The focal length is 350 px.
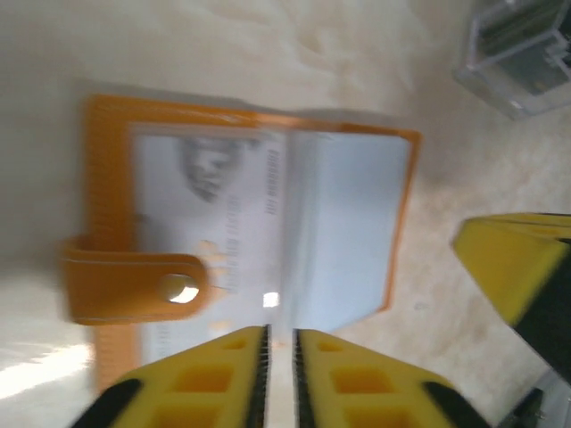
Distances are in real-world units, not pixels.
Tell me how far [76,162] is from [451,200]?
220 mm

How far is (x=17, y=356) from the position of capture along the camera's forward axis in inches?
4.15

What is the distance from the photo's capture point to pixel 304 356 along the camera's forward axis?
2.92 inches

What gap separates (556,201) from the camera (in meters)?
0.361

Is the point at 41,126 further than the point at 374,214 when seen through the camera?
No

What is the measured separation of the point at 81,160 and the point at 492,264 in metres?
0.148

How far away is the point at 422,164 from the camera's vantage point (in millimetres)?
208

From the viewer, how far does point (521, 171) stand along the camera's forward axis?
0.966ft

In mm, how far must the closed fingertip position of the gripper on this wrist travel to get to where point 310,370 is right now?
26

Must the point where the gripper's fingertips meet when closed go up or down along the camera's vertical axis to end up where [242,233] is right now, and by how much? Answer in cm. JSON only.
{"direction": "up", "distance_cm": 2.8}

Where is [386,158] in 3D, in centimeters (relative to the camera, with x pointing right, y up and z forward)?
(5.2, 2.8, 17.0)

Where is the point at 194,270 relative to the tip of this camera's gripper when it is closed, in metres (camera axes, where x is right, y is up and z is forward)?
(-0.028, 0.017, 0.017)

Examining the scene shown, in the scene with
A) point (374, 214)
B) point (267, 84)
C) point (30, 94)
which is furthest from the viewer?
point (374, 214)

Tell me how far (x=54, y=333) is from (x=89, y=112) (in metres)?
0.070

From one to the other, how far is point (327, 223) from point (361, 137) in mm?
42

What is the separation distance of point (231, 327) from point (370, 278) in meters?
0.077

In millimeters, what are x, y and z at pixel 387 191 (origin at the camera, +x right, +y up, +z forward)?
(53, 13, 172)

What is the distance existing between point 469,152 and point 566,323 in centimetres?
15.0

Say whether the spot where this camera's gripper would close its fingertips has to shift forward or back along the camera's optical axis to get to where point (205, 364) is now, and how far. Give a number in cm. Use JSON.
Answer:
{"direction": "back", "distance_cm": 2.3}

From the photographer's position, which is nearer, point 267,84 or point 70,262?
point 70,262

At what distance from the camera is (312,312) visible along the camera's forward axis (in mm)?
162

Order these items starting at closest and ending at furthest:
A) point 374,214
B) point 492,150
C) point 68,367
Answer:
1. point 68,367
2. point 374,214
3. point 492,150

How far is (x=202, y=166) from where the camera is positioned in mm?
123

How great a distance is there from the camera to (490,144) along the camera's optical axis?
0.252 m

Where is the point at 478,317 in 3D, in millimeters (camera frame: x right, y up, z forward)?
(174, -88, 304)

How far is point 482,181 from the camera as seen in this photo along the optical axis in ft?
0.842

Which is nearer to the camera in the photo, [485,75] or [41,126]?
[41,126]
